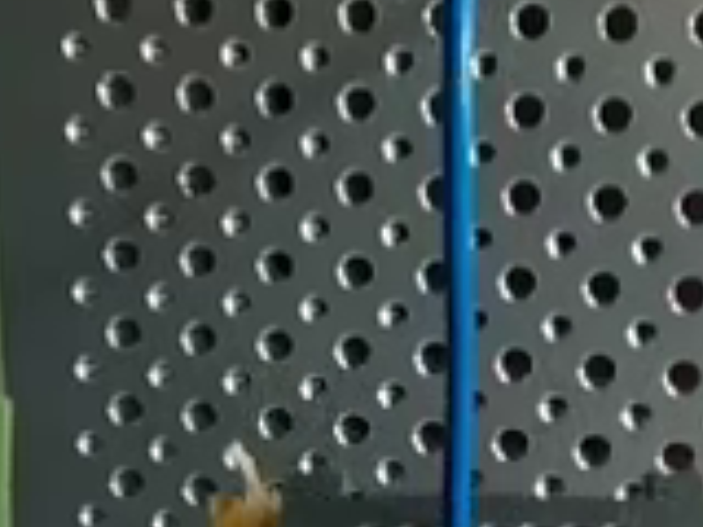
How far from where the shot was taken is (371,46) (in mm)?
311

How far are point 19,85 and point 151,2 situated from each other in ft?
0.13

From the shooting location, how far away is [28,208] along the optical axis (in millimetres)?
342

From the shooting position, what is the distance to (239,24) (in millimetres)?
320

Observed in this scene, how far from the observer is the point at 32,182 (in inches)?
13.42

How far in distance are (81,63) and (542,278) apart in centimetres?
12.3

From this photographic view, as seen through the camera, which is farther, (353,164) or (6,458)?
(6,458)

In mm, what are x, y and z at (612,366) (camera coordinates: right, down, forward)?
(62, 24, 308)

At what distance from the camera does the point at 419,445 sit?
0.33m

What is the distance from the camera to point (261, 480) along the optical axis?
1.093ft

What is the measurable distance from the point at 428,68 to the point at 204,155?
60 mm

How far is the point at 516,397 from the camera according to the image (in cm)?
31.4

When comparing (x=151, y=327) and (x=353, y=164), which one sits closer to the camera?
(x=353, y=164)

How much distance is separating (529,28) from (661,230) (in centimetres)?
5.5

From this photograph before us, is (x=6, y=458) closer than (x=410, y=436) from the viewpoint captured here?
No

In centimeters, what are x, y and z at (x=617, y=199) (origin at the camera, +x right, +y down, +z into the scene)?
(6.2, -1.5, 30.5)

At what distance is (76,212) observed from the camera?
0.34 meters

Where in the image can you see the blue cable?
[463, 169]
